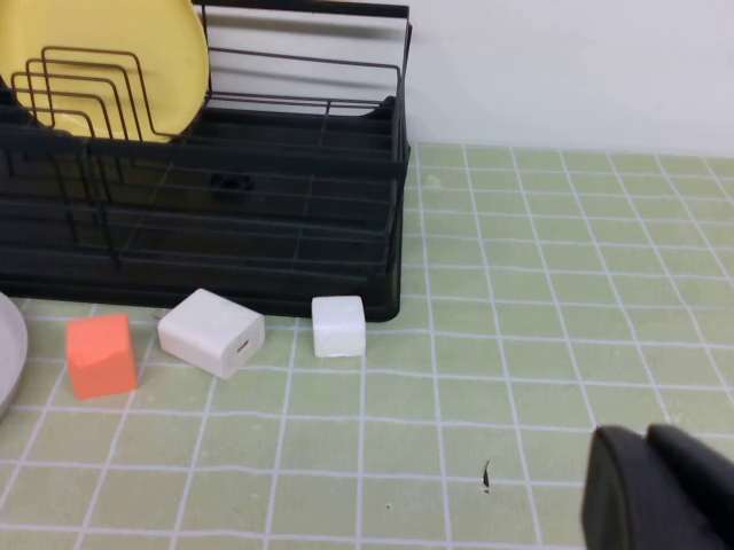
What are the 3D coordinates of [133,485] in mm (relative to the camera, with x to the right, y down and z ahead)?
(-133, 112, 403)

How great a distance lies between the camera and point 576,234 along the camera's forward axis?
24.76 inches

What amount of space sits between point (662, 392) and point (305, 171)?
292mm

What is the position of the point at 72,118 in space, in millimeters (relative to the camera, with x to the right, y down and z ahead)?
(-258, -152, 622)

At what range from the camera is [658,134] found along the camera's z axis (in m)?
0.748

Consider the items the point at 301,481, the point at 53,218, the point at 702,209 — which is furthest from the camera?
the point at 702,209

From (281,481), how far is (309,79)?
0.447m

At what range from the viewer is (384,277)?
50.1 cm

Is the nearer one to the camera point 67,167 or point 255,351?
point 255,351

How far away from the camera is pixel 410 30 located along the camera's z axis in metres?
0.653

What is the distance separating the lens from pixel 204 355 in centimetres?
45.5

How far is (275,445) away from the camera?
1.413ft

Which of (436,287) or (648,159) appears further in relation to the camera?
(648,159)

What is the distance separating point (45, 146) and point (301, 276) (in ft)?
0.600

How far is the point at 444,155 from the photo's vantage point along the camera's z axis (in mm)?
717

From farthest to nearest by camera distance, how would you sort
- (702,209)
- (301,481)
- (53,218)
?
1. (702,209)
2. (53,218)
3. (301,481)

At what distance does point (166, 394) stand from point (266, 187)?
237 mm

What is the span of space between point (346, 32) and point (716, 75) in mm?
374

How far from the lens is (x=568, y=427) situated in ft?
1.511

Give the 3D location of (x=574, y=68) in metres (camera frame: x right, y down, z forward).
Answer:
(0.209, -0.222, 0.701)

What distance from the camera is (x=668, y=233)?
0.642 m

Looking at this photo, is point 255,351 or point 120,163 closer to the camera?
point 255,351

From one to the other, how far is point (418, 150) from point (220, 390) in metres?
0.368
